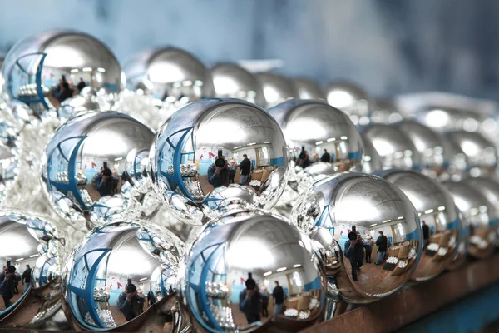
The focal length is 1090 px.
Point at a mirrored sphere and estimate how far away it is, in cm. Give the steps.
Position in the image: (218, 156)
Opposite edges: (153, 171), (284, 143)
Size in the image = √((284 - 153)² + (171 - 143)²) = 134 px
Actual size ≈ 8.0 cm
Depth = focal length · actual size / size in the image = 1090 · 8.0 / 134 = 65.1 cm
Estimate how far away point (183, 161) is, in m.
0.641
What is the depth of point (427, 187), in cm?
79.0
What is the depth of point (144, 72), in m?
0.844
